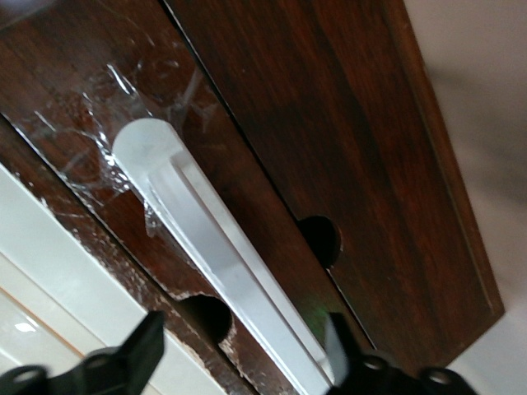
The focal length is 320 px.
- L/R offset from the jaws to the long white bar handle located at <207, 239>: left 18 millimetres
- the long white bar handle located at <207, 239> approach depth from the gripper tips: 6 millimetres
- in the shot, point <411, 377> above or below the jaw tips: below
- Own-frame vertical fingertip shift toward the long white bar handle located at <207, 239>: up
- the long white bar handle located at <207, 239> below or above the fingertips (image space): above
